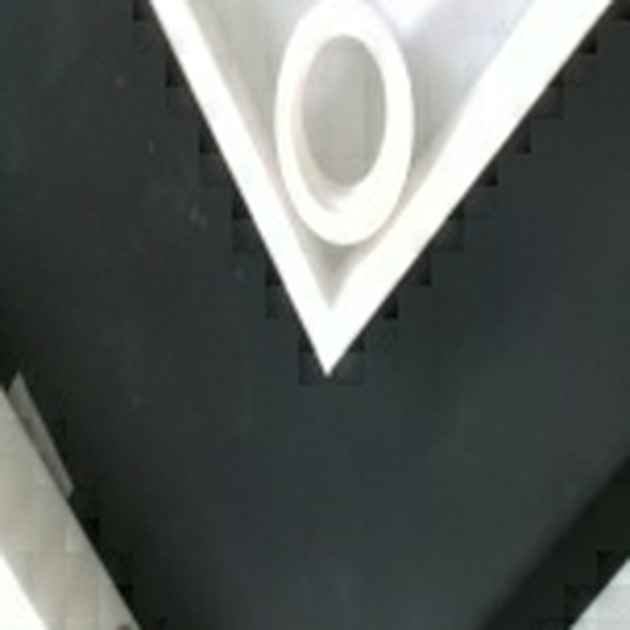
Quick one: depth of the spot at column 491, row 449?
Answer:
It's 7.6 inches away.
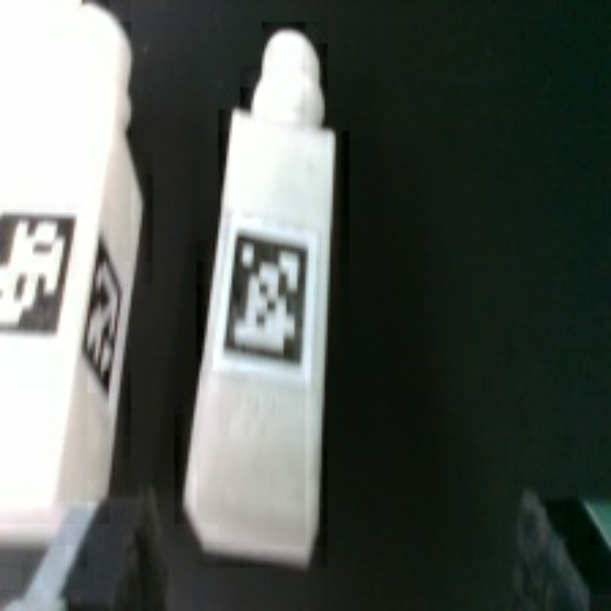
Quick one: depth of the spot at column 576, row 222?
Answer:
It's 6.6 inches away.
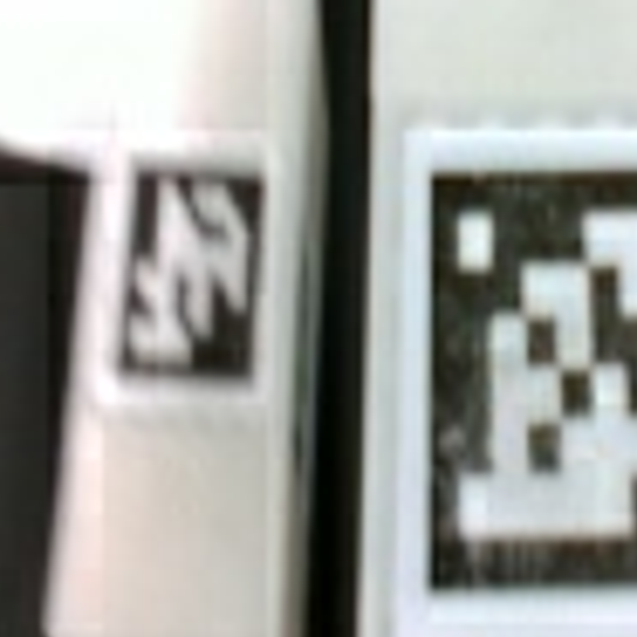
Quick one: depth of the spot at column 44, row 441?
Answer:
It's 7.4 inches away.
